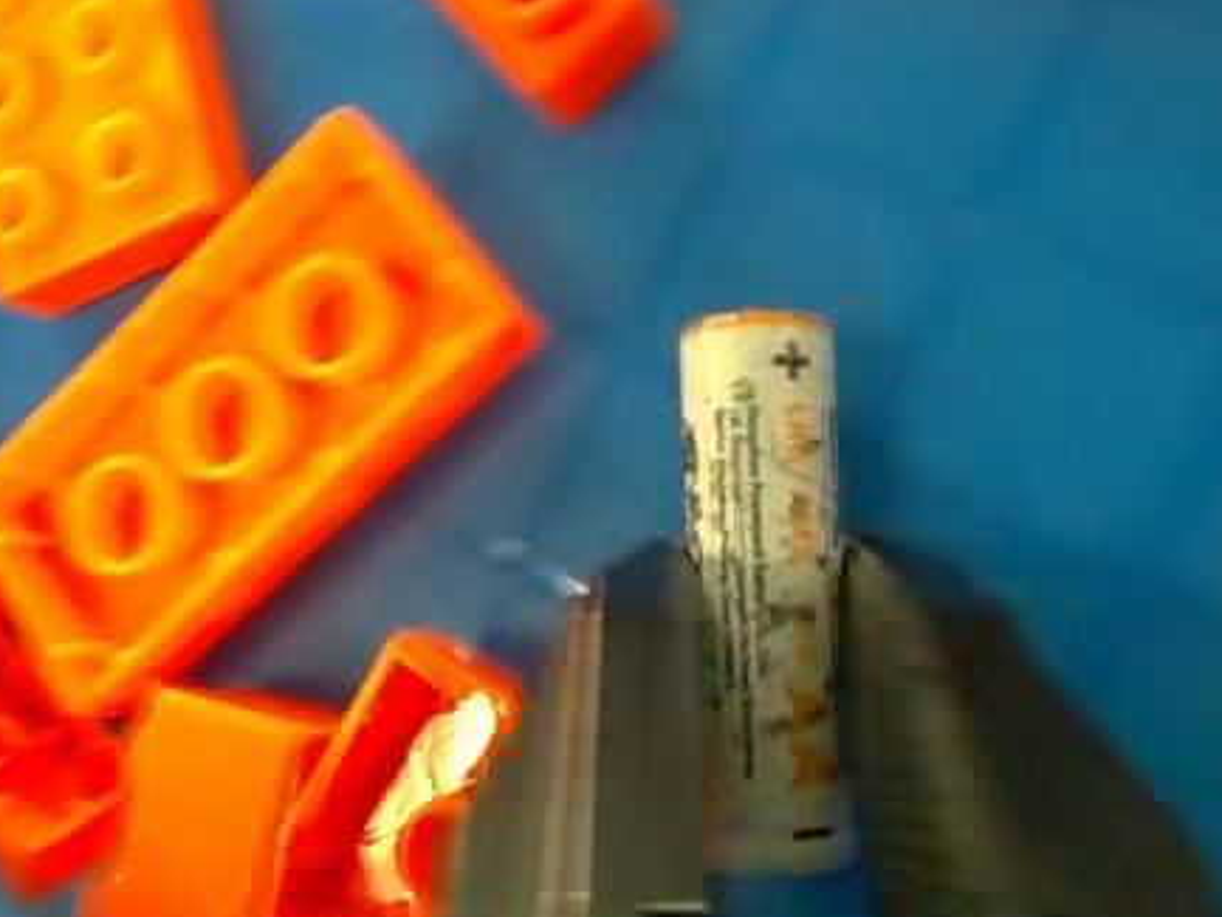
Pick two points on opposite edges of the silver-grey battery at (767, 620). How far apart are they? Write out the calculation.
Actual size ≈ 4.8 cm
Endpoints: (754, 310), (778, 871)
Size in pixels = √((778 − 754)² + (871 − 310)²) = 562 px
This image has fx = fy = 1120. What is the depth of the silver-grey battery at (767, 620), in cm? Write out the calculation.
Depth = focal length × actual size / size in pixels = 1120 × 4.8 / 562 = 9.6 cm
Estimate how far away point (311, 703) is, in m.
0.12
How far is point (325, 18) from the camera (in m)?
0.14
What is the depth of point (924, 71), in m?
0.12
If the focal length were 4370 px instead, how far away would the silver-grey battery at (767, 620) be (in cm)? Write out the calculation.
Depth = focal length × actual size / size in pixels = 4370 × 4.8 / 562 = 37.3 cm
